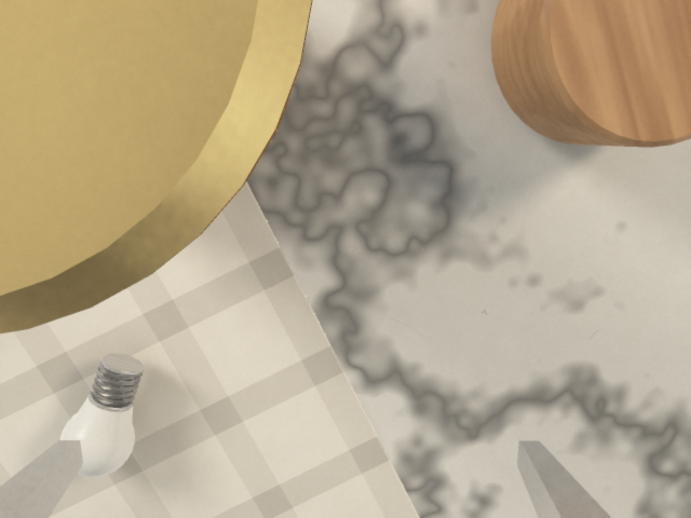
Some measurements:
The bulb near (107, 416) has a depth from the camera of 16 cm.
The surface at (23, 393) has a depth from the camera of 17 cm.
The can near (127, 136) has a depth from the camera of 5 cm.
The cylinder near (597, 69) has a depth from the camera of 14 cm.
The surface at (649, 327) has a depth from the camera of 19 cm.
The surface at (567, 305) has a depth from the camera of 19 cm.
